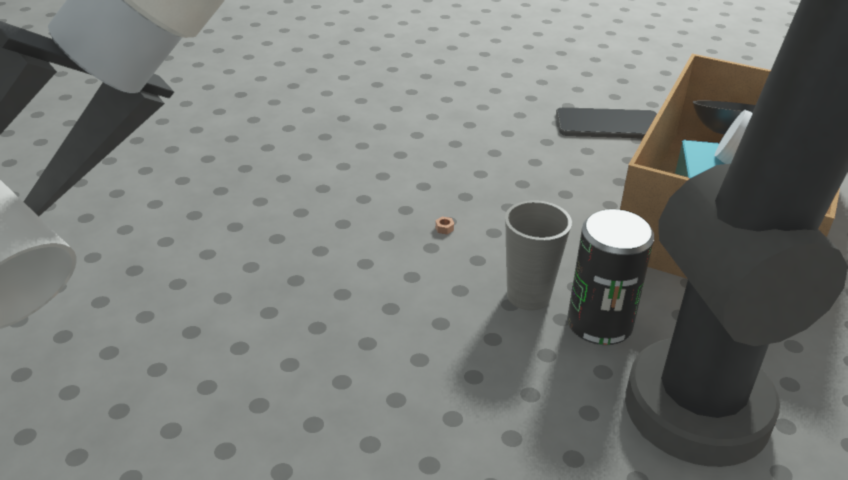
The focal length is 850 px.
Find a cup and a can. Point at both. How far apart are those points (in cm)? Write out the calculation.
Cup: at (534, 253), depth ≈ 82.2 cm
Can: at (609, 276), depth ≈ 78.1 cm
Gap across the image ≈ 6.7 cm
Depth gap = 82.2 - 78.1 = 4.1 cm
Total distance = sqrt(gap across the image^2 + depth gap^2) = sqrt(6.7^2 + 4.1^2) = 7.9 cm
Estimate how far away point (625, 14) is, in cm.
149.3
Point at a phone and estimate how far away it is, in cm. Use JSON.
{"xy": [604, 122], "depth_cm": 117.3}
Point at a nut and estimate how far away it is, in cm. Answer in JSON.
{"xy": [444, 225], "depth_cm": 97.3}
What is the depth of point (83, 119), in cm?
50.8
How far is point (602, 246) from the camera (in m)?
0.769
